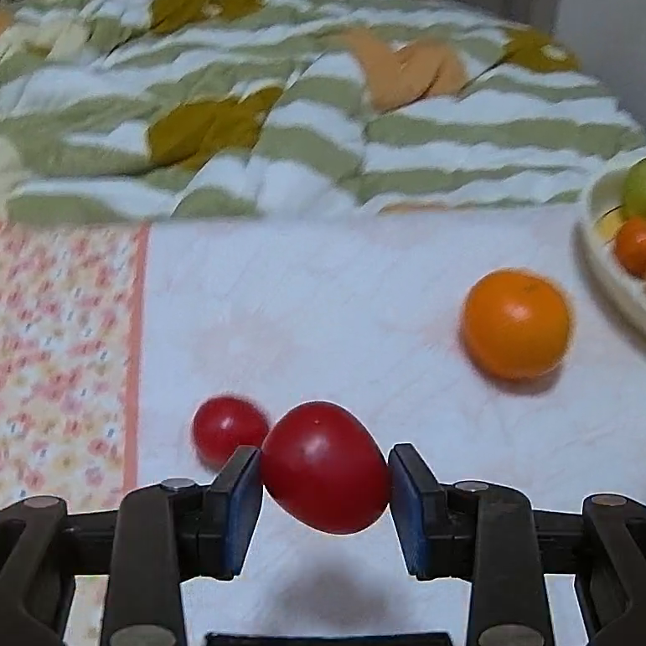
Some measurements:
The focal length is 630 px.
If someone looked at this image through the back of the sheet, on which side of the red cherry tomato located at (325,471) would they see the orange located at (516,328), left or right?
left
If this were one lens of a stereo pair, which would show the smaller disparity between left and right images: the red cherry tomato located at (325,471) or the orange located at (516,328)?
the orange
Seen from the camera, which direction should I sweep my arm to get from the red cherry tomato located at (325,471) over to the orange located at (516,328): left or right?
right
